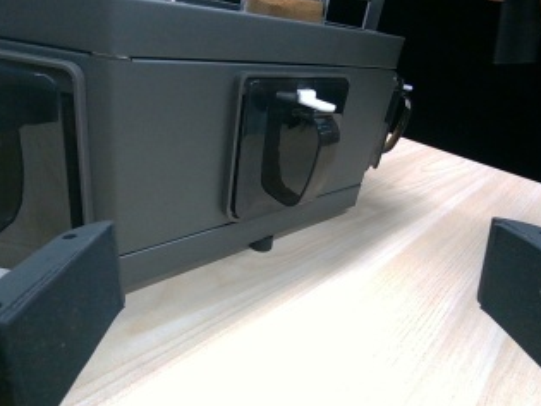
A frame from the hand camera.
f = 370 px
> How far does the spot at 193,59 lie from the point of view of this shot (centimeters)? A rough figure will do. Return JSON.
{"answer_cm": 16}
> Is the distance from the camera to the spot at 62,171 smaller than the distance from the camera to the spot at 33,310? Return JSON.
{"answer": false}
> Of the two, the spot at 162,353 and the spot at 431,272, which one is farther back? Return JSON.
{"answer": "spot at 431,272"}
> Compute the depth of the spot at 256,334 in camera coordinates. Use centimeters. A rough figure will do. Return JSON.
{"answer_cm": 19}
> Find the real distance, not the image one, between the spot at 33,310 and the spot at 431,272. Use centimeters. A rough figure will do. Return JSON.
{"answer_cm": 26}
> What's the z-distance of the spot at 359,102 from the camera (centimeters)? A rough figure will do. Return JSON.
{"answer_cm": 26}
> Give me the direct distance from the spot at 359,102 to the spot at 162,353. Use centimeters. A rough figure will do. Return JSON.
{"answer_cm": 20}
